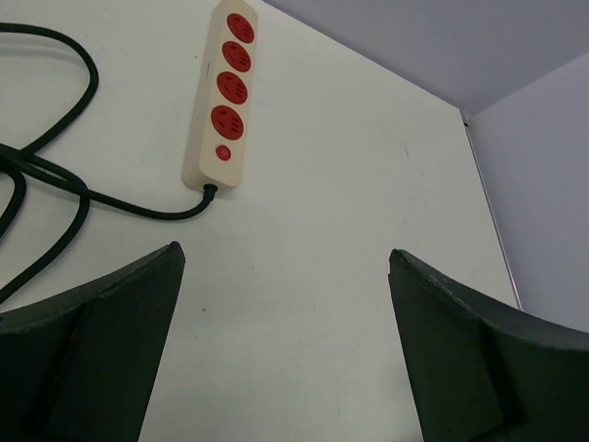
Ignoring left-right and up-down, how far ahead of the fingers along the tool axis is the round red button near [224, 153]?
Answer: 0.185 metres
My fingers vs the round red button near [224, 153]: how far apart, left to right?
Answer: left: 0.066 metres
